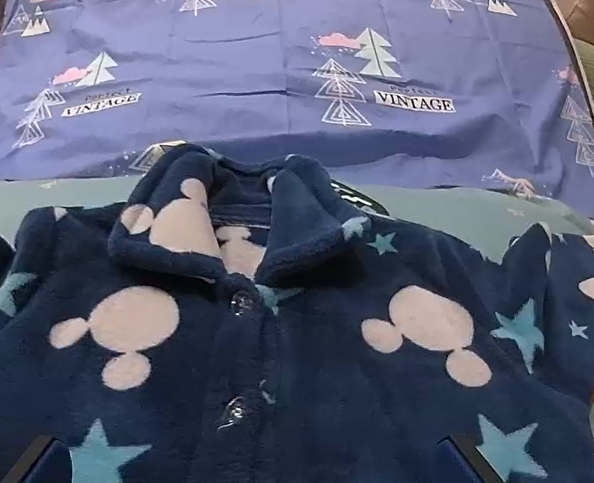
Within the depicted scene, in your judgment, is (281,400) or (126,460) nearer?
(126,460)

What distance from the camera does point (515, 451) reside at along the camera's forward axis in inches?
7.56

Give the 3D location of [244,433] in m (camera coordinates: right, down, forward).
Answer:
(-0.023, 0.087, 0.186)

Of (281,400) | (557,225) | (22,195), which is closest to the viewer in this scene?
(281,400)

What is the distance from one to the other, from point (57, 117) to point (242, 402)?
0.746 meters

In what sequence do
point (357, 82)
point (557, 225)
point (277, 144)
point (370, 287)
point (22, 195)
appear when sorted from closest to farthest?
point (370, 287)
point (22, 195)
point (557, 225)
point (277, 144)
point (357, 82)

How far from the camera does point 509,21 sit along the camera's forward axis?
0.932 meters

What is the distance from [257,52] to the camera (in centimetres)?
81.3

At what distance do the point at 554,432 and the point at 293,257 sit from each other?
0.197 m

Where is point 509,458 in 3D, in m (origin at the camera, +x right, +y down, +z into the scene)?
(0.113, 0.106, 0.188)

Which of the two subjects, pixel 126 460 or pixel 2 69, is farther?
pixel 2 69

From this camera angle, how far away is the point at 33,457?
0.080 metres

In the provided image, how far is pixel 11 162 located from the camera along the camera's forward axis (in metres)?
0.641

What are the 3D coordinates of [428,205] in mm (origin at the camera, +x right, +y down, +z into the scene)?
(148, -43, 481)

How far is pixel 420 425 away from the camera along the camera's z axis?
0.203 meters

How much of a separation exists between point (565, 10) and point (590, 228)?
2.794 ft

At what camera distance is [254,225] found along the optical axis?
352mm

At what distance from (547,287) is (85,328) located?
34.3 centimetres

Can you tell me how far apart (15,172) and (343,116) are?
1.831 ft

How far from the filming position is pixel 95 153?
0.641 meters

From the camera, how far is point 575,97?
0.880 m

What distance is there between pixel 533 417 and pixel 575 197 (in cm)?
71.2

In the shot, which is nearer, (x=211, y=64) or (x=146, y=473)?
(x=146, y=473)
